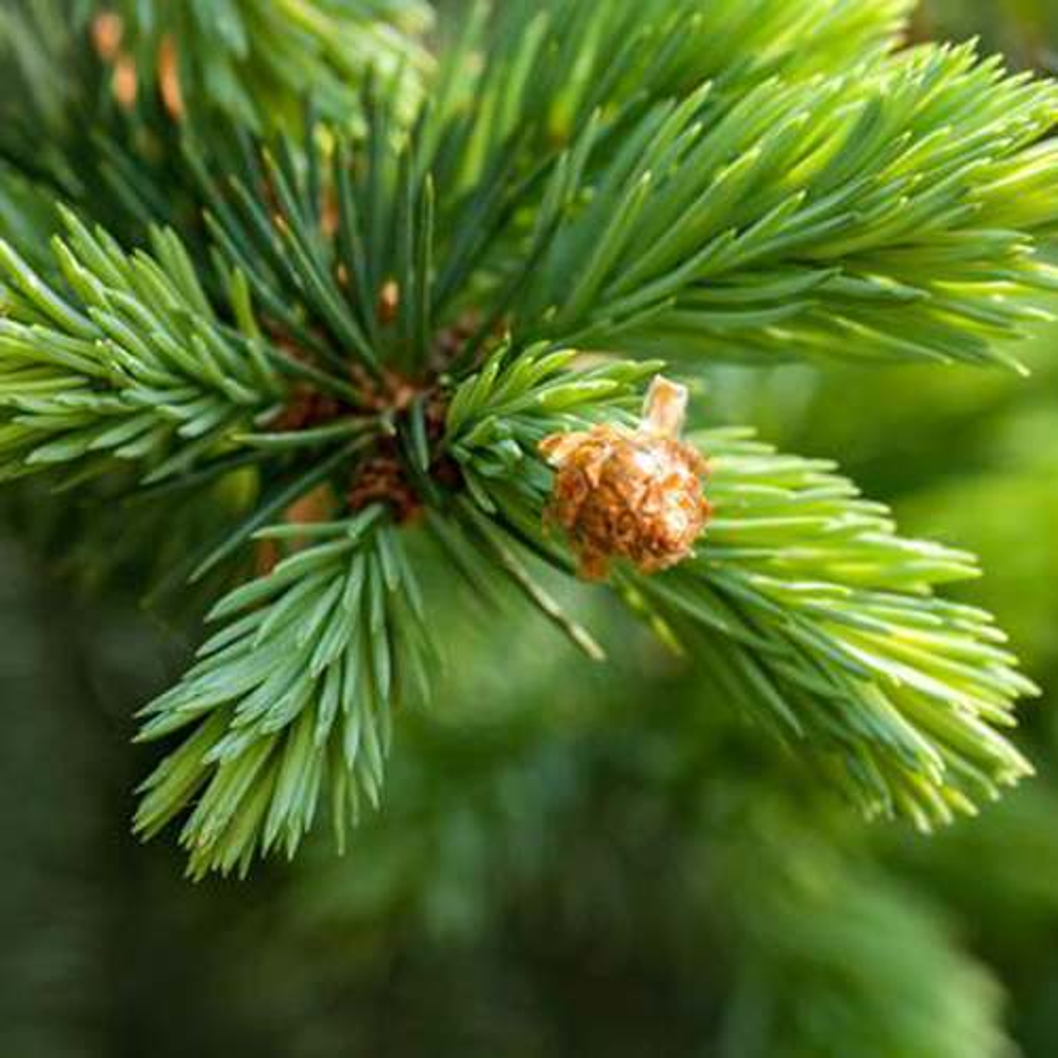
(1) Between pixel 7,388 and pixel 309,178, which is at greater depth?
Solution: pixel 309,178
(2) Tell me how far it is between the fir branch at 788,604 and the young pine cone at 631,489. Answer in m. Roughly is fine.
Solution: 0.02 meters
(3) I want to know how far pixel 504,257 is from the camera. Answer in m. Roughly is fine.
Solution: 0.20 meters
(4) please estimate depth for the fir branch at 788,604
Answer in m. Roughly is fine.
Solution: 0.18 meters
